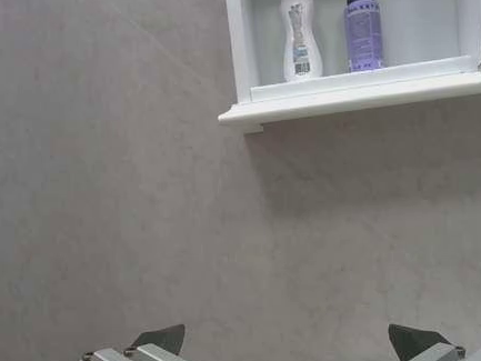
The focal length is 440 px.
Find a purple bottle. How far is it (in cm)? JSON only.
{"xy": [363, 21], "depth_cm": 53.7}
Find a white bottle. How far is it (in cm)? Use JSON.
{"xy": [301, 59], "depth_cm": 54.9}
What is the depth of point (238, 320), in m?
0.682
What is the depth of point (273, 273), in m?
0.661
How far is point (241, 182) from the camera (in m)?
0.651
